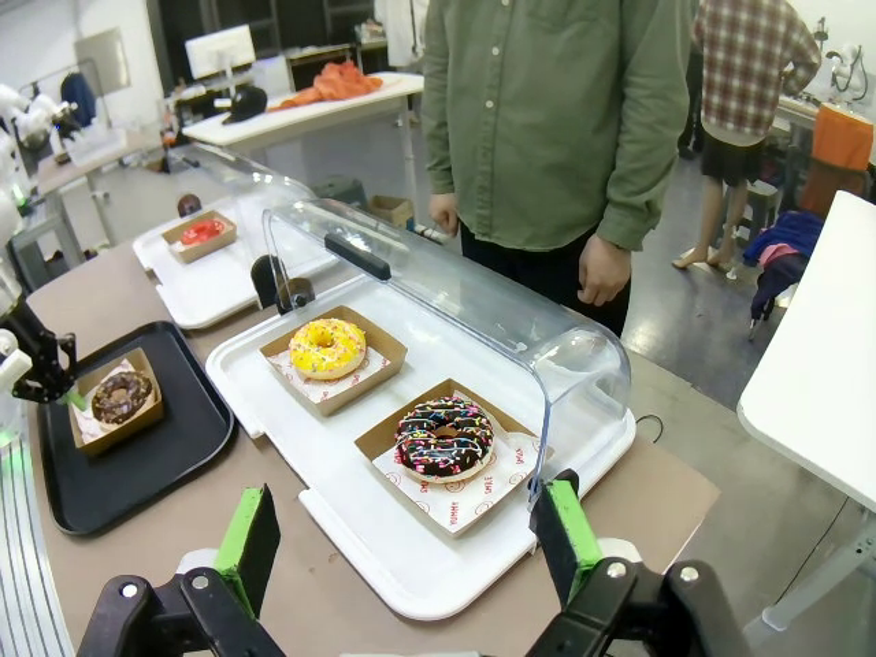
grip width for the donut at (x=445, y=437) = 9.1 cm
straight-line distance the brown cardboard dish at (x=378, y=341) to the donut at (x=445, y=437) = 19.0 cm
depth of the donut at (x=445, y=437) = 45.6 cm
